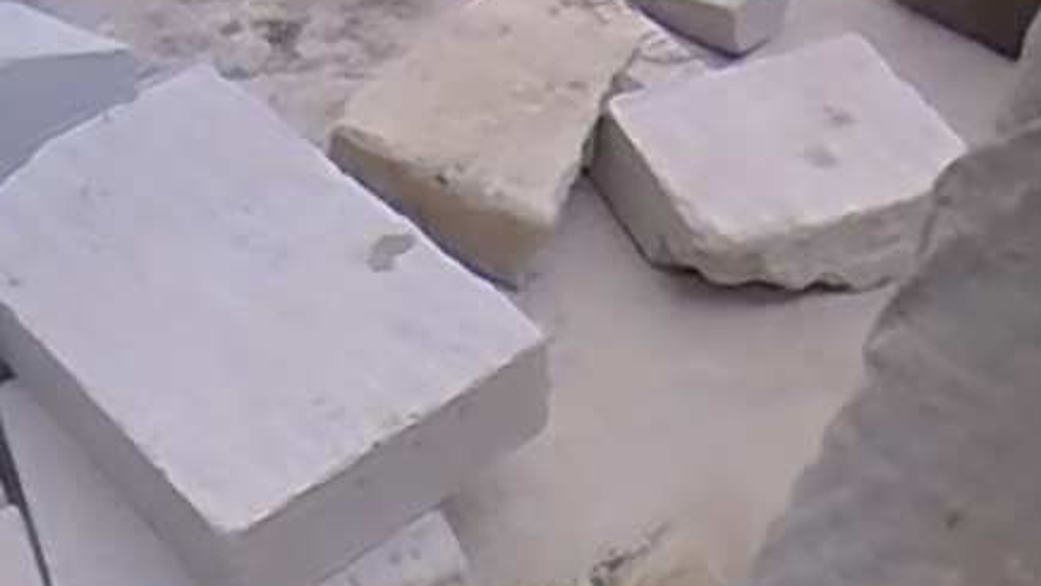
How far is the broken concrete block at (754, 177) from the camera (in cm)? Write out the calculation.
Edges: (593, 151), (963, 151)
Real size ≈ 24.5 cm
Size in pixels = 963 - 593 = 370 px
Focal length ≈ 1480 px
Depth = focal length * real size / size in pixels = 1480 * 24.5 / 370 = 98.0 cm
